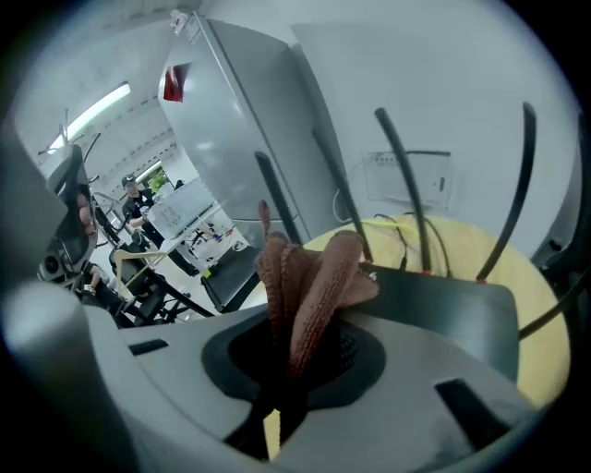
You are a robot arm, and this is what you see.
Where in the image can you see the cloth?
309,282

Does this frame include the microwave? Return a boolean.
False

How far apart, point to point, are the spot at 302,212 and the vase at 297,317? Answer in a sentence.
I don't see a vase.

